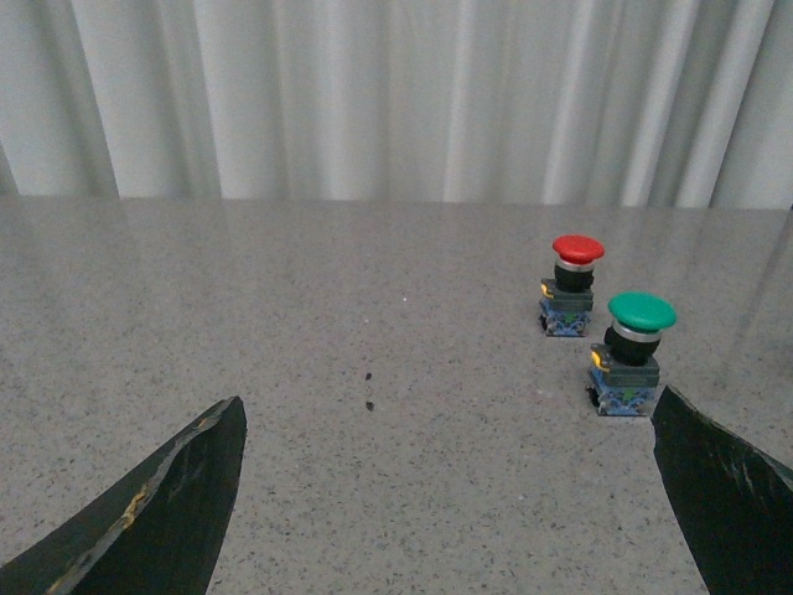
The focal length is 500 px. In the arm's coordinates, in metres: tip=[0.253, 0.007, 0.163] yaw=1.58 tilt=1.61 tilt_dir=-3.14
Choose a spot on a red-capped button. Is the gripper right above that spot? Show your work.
Red-capped button: at (576, 248)
Spot straight below the gripper: below the picture
Error right in the picture: about 0.128 m
Error up in the picture: about 0.264 m
Picture right, in the arm's axes = (cos(yaw), sin(yaw)) = (cos(1.58), sin(1.58)) = (-0.009, 1.000)
Picture up, in the arm's axes = (-sin(yaw), cos(yaw)) = (-1.000, -0.009)
Move = error right * picture right + error up * picture up = 0.128 * (-0.009, 1.000) + 0.264 * (-1.000, -0.009) = (-0.265, 0.126) m
Target = tip + move = (0.253, 0.007) + (-0.265, 0.126) = (-0.012, 0.133) m
Distance to move = sqrt((-0.265)^2 + 0.126^2) = 0.293 m
Lined up (within 0.02 m)? 0.293 >= 0.02, so no
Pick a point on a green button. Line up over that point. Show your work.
Green button: at (642, 312)
Spot straight below the gripper: below the picture
Error right in the picture: about 0.139 m
Error up in the picture: about 0.174 m
Picture right, in the arm's axes = (cos(yaw), sin(yaw)) = (cos(1.58), sin(1.58)) = (-0.009, 1.000)
Picture up, in the arm's axes = (-sin(yaw), cos(yaw)) = (-1.000, -0.009)
Move = error right * picture right + error up * picture up = 0.139 * (-0.009, 1.000) + 0.174 * (-1.000, -0.009) = (-0.175, 0.137) m
Target = tip + move = (0.253, 0.007) + (-0.175, 0.137) = (0.078, 0.144) m
Distance to move = sqrt((-0.175)^2 + 0.137^2) = 0.222 m
Lined up already (within 0.02 m)? 0.222 >= 0.02, so no
